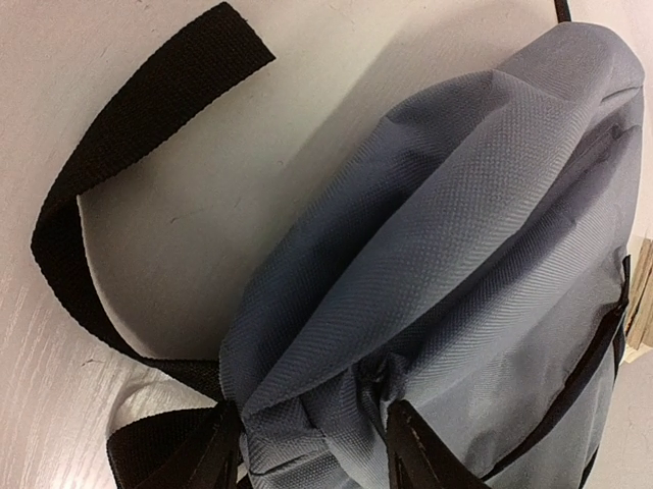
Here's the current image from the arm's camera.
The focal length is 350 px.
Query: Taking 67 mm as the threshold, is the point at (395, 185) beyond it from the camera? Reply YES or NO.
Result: YES
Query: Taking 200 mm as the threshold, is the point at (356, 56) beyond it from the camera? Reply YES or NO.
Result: NO
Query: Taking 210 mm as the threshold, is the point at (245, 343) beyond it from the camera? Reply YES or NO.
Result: NO
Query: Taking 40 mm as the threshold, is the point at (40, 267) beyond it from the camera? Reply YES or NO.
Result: YES
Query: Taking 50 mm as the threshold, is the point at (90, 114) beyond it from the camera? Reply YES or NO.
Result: YES
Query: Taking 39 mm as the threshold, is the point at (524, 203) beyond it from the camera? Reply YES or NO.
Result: YES
